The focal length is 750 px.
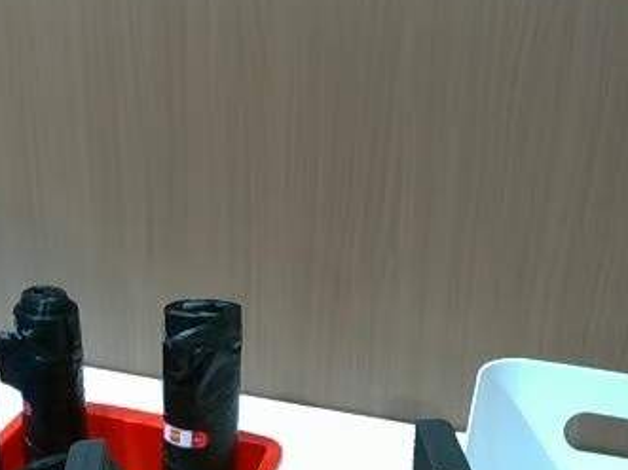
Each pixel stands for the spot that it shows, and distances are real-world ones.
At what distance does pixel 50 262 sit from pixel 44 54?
188 mm

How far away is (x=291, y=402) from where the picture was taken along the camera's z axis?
2.147ft

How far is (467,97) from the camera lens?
540 mm

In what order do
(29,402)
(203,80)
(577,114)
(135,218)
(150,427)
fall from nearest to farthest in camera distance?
(29,402) → (150,427) → (577,114) → (203,80) → (135,218)

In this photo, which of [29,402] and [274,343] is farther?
[274,343]

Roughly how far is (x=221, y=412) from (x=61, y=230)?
29.7 centimetres

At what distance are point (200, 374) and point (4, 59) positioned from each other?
0.357m

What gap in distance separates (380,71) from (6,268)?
0.389 metres

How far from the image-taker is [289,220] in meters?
0.601

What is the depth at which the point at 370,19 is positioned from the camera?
53.7 centimetres

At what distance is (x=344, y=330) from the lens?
0.622 m

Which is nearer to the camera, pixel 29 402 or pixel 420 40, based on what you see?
pixel 29 402

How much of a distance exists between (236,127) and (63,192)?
0.173m

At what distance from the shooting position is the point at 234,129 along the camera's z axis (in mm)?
585

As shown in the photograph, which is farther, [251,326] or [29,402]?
[251,326]

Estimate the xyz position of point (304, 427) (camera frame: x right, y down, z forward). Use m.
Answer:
(-0.009, 0.159, 0.620)

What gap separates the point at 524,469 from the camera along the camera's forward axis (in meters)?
0.514

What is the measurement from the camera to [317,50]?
0.552 m

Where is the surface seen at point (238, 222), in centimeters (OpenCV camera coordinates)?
(-6.3, -1.0, 61.1)

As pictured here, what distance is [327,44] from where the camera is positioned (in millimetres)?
549

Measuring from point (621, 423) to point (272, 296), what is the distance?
28.6 cm

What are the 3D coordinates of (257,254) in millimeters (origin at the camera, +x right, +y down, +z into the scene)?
(-48, 16, 616)

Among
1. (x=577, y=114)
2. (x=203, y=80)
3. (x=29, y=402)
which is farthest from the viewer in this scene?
(x=203, y=80)
